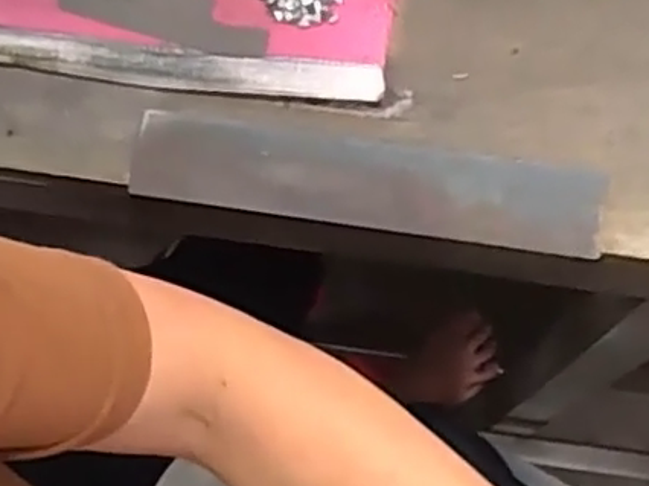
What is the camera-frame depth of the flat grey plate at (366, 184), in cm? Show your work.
Edge pixels: (134, 145), (600, 214)
Physical size parallel to the image plane ≈ 25.0 cm
Size in pixels = √((600 - 134)² + (214 - 145)²) = 471 px
Focal length ≈ 890 px
Distance from the camera = focal length × physical size / size in pixels = 890 × 25.0 / 471 = 47.2 cm
